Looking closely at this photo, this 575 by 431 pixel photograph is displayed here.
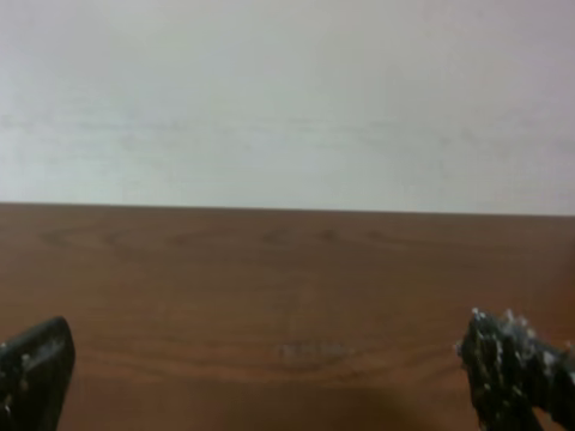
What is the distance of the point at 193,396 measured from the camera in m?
0.353

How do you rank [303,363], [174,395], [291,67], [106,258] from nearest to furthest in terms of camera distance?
[174,395] < [303,363] < [106,258] < [291,67]

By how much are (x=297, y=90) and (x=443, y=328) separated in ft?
1.241

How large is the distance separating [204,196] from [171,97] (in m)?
0.172

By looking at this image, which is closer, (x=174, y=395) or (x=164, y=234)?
(x=174, y=395)

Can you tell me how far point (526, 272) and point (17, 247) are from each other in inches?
28.37

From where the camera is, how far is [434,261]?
565 millimetres

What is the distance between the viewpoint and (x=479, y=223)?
2.199ft

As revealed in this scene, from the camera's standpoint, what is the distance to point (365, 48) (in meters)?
0.561

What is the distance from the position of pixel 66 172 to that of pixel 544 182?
0.801 m

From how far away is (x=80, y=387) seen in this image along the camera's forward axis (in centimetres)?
35.2

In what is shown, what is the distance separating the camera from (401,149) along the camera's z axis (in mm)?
635

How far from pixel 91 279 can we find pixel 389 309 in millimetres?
377

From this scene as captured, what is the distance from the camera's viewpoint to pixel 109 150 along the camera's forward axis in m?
0.613

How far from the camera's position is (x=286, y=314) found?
454mm

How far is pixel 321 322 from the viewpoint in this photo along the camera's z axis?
44.6cm

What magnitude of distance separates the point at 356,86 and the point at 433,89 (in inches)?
4.50

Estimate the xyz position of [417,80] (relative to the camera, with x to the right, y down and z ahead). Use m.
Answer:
(0.190, -0.199, 0.586)

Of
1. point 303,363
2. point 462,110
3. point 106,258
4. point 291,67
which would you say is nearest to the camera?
point 303,363

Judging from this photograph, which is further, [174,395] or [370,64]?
[370,64]

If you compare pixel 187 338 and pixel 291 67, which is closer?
pixel 187 338

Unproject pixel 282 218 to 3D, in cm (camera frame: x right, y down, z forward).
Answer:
(-1.0, 0.5, 64.9)

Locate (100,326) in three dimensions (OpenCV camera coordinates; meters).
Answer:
(-0.209, 0.124, 0.418)
